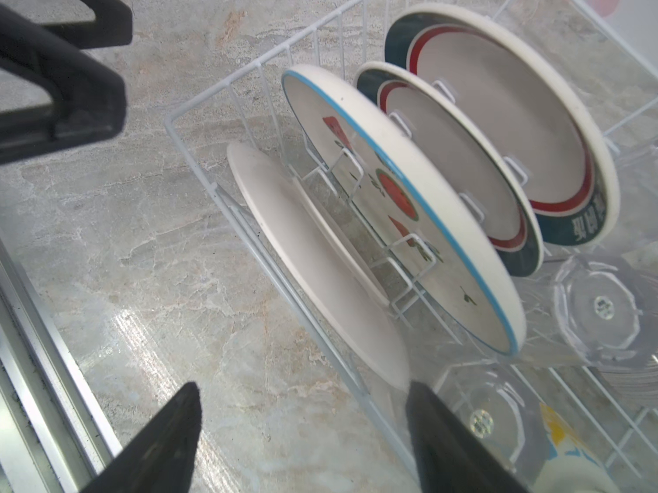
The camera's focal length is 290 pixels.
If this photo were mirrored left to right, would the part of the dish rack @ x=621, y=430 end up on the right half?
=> No
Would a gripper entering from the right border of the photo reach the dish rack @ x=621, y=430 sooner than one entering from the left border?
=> Yes
